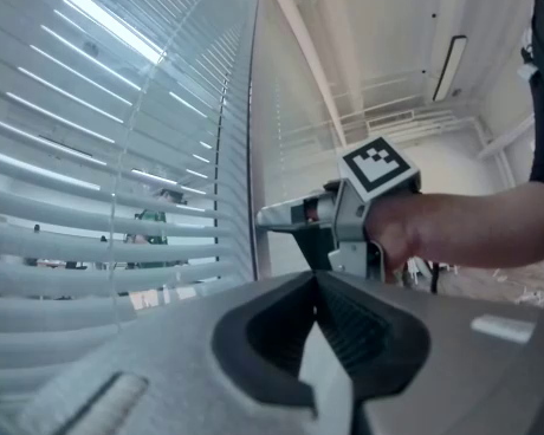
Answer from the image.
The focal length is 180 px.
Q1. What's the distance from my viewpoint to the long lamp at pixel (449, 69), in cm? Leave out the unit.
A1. 127

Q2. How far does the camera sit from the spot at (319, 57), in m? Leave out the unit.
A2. 1.81

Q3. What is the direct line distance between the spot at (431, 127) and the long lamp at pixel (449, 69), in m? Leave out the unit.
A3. 1.21

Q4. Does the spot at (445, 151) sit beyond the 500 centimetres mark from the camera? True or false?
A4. false

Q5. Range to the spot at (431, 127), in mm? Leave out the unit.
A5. 2290

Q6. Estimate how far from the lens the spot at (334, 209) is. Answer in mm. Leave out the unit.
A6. 162

